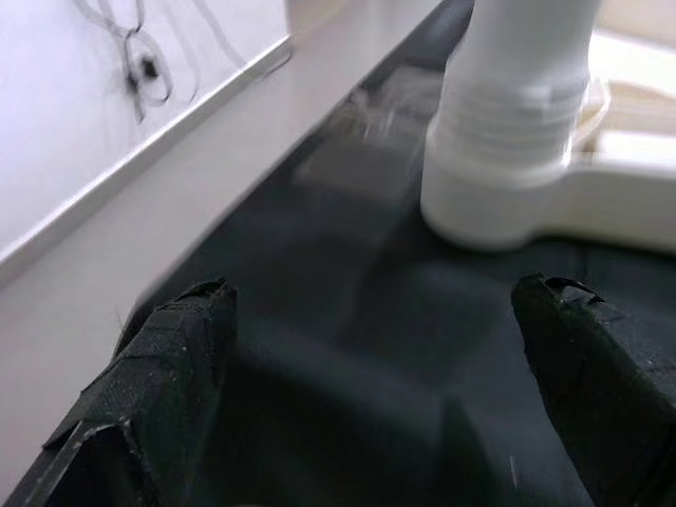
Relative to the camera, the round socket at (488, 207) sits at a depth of 0.160 meters.
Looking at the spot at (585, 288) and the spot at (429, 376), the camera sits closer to the spot at (585, 288).
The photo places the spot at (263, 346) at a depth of 0.154 meters.
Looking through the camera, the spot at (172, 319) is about 0.079 meters away.
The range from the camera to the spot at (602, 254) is 0.179 meters.
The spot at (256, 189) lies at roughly 0.213 meters from the camera.
